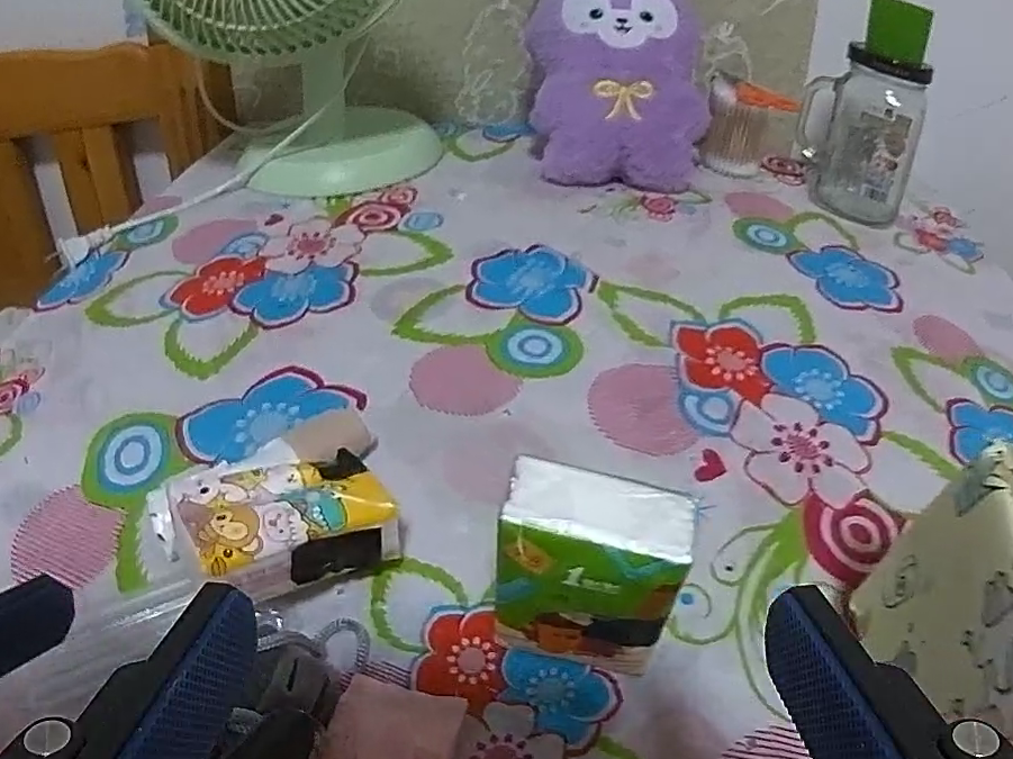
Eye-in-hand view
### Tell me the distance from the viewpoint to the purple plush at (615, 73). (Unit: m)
Roughly 0.478 metres from the viewpoint.

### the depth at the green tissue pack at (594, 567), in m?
Close to 0.181 metres.

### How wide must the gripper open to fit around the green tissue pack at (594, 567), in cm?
Approximately 5.2 centimetres.

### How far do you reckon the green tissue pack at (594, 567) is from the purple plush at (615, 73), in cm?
About 42.1 centimetres, straight-line.

